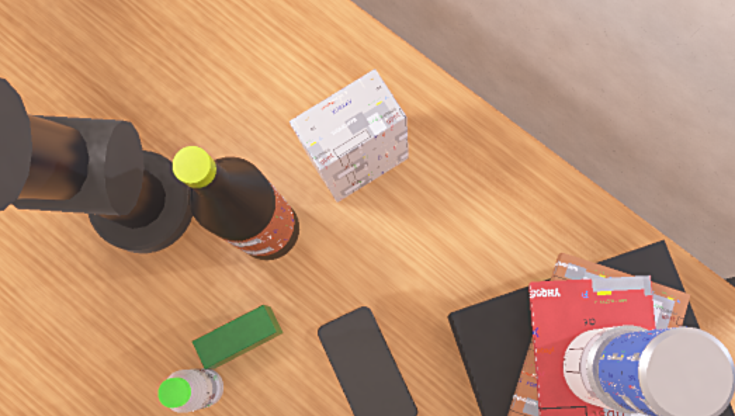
depth to the phone at (367,373): 83cm
the bottle at (238,203) camera range: 66cm
the book at (557,401) distance from viewpoint: 71cm
camera range to point (581,248): 85cm
